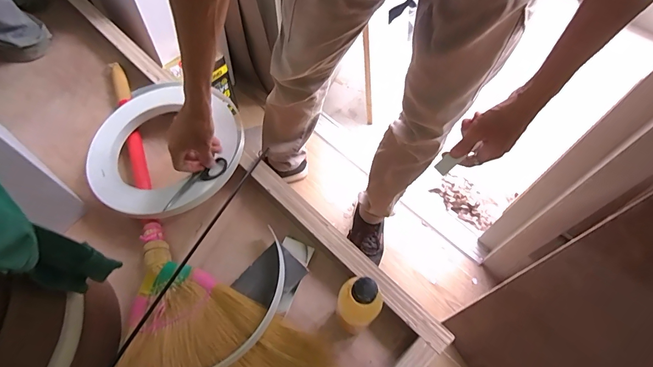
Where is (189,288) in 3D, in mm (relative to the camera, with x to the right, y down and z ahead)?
(-223, 171, 573)

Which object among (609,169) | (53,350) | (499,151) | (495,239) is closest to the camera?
(53,350)

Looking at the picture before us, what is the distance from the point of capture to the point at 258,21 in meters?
1.039

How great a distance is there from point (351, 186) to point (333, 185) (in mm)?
69

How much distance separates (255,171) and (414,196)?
0.658 meters

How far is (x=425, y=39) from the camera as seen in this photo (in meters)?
0.591

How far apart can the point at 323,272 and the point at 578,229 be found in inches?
20.06

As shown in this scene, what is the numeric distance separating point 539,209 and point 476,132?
0.405 metres

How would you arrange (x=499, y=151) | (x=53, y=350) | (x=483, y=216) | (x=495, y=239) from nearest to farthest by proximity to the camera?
(x=53, y=350), (x=499, y=151), (x=495, y=239), (x=483, y=216)

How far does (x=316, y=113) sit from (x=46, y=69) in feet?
2.142

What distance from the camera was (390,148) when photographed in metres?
0.802

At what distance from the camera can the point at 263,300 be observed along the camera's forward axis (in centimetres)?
57.0

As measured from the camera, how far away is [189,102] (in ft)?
1.706

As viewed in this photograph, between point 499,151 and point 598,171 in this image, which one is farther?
point 598,171

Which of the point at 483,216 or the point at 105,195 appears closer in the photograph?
the point at 105,195

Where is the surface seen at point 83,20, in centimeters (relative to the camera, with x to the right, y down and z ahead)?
(-73.4, -49.1, 107.4)

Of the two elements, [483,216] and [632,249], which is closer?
[632,249]

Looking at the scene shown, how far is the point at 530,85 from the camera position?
0.458 meters

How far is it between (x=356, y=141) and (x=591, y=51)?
3.143ft

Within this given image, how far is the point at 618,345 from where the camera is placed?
2.151 ft

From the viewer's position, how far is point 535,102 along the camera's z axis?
465 millimetres

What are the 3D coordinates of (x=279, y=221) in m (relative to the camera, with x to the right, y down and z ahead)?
(-0.087, 0.070, 0.656)

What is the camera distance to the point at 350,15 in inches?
22.68
